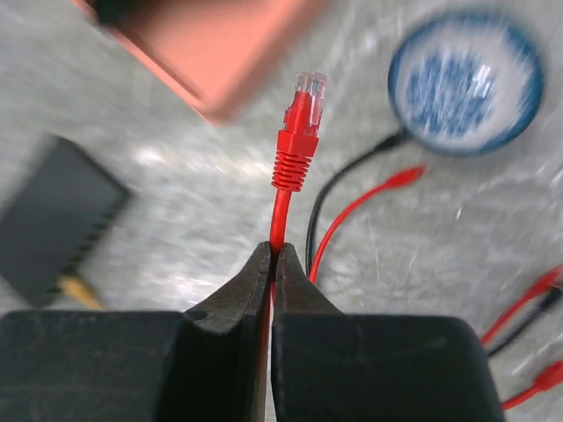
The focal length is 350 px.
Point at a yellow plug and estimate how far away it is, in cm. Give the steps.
Location: (71, 285)
Opposite edges: (59, 278), (101, 303)
Size in the image = √((101 − 59)² + (303 − 278)²) = 49 px
True size ≈ 4.9 cm
Depth = focal length × true size ÷ size in the image = 350 × 4.9 ÷ 49 = 35.0 cm
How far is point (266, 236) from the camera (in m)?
0.35
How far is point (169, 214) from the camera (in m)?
0.36
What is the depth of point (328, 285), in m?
0.34
